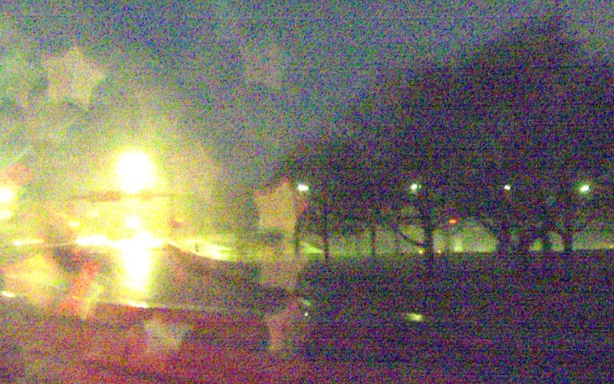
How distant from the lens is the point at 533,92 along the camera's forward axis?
29.9 m

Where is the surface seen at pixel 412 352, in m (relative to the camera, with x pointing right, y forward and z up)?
(1.51, 10.71, -2.22)

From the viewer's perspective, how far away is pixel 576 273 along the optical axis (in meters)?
56.9

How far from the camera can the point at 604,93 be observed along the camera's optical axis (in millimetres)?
28377

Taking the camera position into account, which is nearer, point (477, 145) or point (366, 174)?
point (477, 145)

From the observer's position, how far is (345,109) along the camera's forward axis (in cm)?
4366

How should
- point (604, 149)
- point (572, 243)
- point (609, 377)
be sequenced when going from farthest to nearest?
point (572, 243), point (604, 149), point (609, 377)

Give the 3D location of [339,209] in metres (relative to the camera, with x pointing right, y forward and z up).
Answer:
(1.82, 41.68, -0.96)

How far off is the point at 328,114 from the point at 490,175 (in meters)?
16.9

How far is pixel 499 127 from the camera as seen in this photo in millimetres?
30366

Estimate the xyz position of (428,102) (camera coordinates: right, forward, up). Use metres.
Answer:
(5.44, 34.33, 3.86)

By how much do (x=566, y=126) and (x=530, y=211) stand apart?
671 centimetres

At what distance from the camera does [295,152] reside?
263 ft

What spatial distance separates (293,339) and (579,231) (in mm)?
52057

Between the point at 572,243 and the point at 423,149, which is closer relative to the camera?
the point at 423,149

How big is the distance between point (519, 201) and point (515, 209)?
0.46m

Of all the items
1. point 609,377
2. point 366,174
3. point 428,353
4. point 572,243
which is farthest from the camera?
point 572,243

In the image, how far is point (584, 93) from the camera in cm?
2942

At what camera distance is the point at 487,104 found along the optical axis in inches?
1156

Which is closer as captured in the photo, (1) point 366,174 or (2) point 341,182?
(1) point 366,174

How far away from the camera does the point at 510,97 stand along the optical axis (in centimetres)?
3123

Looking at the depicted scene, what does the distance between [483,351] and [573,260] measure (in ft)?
169

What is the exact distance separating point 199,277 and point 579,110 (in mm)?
18781
